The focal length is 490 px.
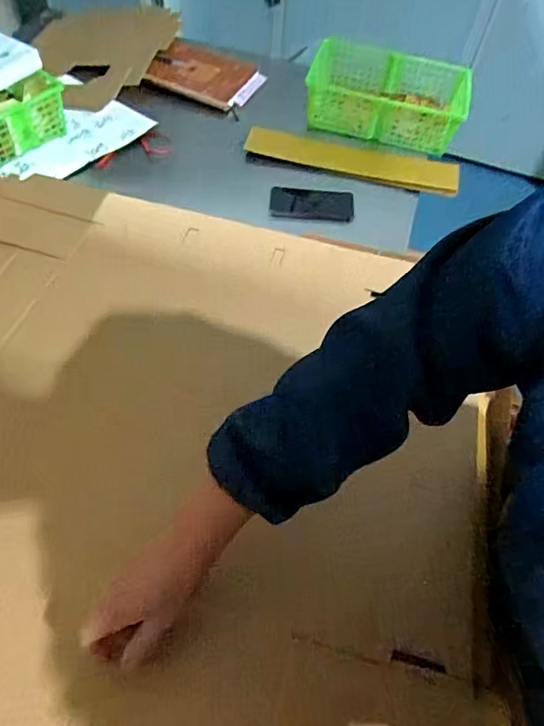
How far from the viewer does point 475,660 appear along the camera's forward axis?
46.6 cm

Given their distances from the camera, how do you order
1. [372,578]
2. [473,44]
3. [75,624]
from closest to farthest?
[75,624] → [372,578] → [473,44]

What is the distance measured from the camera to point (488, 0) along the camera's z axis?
1763 mm

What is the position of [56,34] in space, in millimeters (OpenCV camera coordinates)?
(-465, -707, 1056)

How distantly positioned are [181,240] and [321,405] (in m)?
0.489

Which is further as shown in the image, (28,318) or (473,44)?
(473,44)

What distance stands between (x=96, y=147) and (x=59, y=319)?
49.4cm

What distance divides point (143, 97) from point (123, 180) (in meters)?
0.227

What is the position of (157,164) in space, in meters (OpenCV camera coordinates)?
(-0.235, -0.406, 1.004)

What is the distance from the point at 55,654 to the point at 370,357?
38.0 cm

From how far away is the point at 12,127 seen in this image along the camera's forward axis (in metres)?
0.882

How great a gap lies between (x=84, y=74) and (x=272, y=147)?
45.4cm

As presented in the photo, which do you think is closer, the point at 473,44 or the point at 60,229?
the point at 60,229

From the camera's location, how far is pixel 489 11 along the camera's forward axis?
173.3cm

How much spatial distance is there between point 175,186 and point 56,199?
29.1 centimetres

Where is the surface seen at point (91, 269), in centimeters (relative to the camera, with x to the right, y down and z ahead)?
(-26.6, -13.8, 72.4)

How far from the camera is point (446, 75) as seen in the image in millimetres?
1092

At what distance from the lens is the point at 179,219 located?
2.580 feet

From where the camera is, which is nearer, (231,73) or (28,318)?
(28,318)

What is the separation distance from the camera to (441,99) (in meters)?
1.142

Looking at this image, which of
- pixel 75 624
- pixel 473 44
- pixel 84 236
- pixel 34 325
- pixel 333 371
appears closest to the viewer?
pixel 333 371

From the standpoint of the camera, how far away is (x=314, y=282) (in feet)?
2.469
